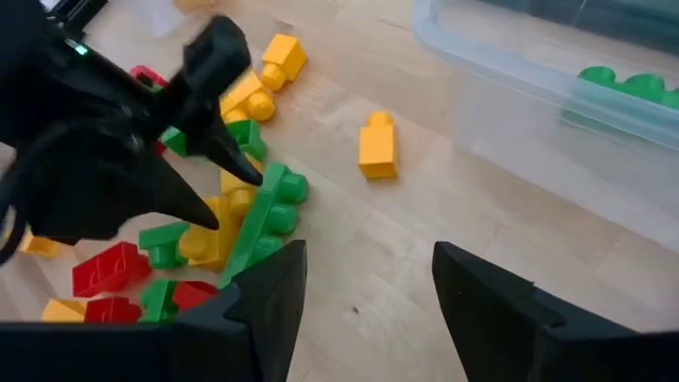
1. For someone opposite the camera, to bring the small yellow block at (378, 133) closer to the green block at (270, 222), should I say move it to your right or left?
right
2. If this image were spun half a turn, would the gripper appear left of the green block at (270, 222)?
yes
